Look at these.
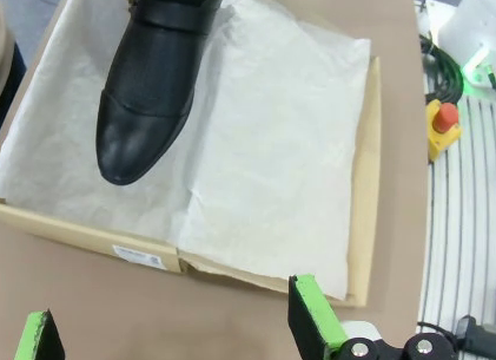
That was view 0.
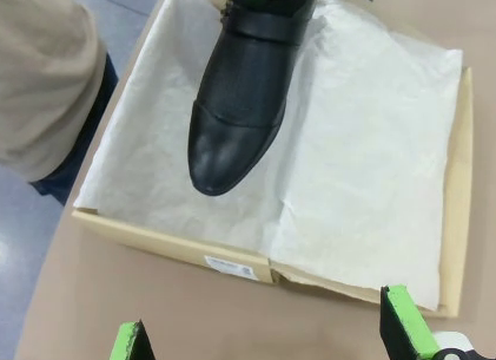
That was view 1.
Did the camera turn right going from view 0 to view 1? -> No
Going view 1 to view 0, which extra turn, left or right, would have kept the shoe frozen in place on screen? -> Left
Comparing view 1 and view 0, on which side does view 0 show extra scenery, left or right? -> Right
